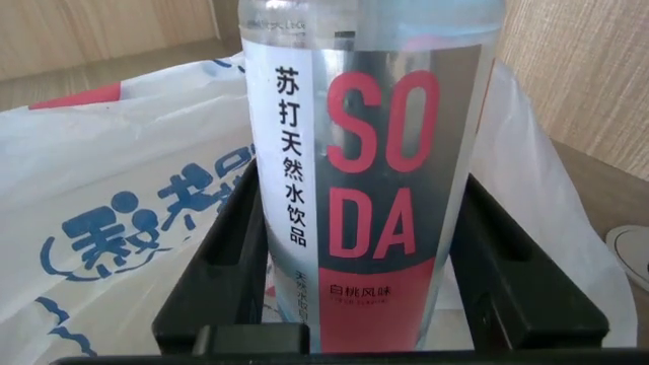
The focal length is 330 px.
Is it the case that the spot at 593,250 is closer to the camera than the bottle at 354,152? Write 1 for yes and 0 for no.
0
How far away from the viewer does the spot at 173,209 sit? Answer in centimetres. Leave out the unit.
15.3
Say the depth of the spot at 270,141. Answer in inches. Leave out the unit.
2.8
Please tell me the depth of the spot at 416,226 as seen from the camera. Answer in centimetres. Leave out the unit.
7.7
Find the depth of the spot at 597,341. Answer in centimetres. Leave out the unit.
6.4
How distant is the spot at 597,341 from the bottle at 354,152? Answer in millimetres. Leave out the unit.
60
